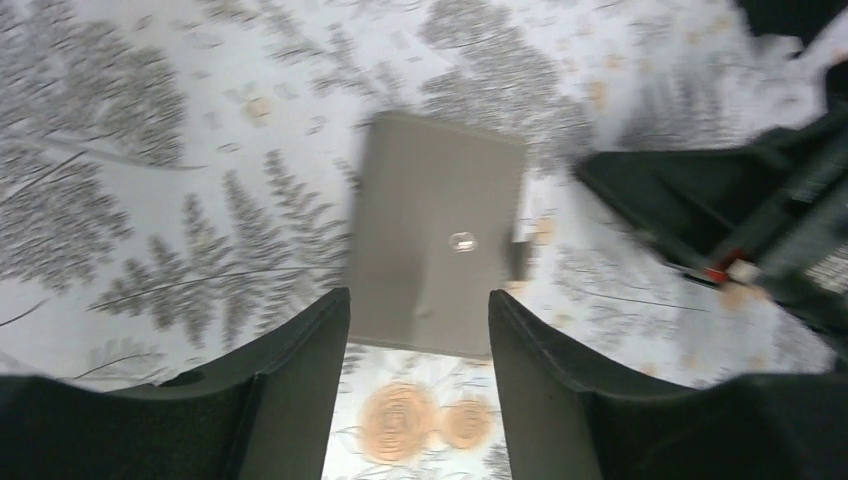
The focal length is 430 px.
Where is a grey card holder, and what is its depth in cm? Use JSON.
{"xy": [434, 219], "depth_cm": 21.8}
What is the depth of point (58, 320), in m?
0.15
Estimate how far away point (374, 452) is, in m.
0.20
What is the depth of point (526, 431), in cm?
10.6
